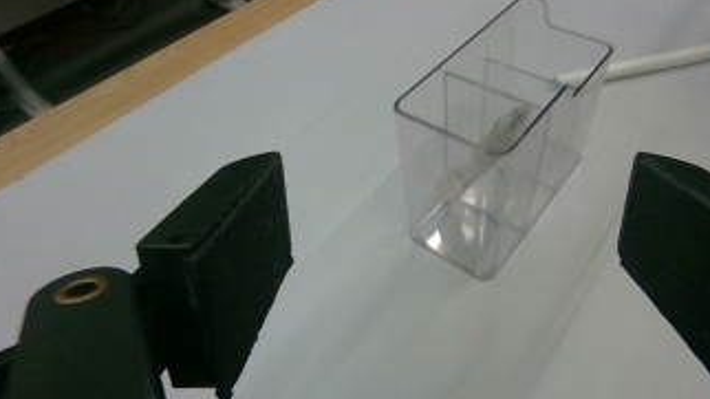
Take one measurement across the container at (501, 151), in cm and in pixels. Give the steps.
True size ~ 15.3 cm
Edge pixels: (412, 236), (562, 29)
Size in pixels = sqrt((562 - 412)**2 + (236 - 29)**2) = 256 px
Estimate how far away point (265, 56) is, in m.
0.443
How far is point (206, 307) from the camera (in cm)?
7.2
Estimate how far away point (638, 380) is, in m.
0.237
